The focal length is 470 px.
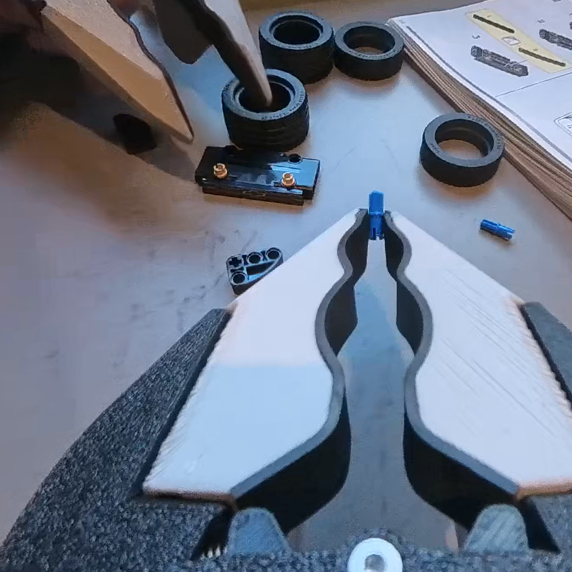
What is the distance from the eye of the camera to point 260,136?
0.238 m

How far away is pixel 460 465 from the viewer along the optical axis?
6.4 centimetres

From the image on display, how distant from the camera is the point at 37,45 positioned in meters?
0.268

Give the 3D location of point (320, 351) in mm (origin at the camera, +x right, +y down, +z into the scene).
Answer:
(7, 12, 86)

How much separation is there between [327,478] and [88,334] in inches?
6.01

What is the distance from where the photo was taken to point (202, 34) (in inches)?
8.59

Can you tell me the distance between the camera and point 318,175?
239 millimetres

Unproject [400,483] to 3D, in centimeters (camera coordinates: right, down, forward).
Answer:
(4.1, 6.8, 16.1)

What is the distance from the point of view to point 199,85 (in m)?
0.284

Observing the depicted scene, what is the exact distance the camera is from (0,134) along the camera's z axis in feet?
0.883

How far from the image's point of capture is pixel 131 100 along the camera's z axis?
0.200 metres

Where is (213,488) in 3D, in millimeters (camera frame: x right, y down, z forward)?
(-9, 27, 68)

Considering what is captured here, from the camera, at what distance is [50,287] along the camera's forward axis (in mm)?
217
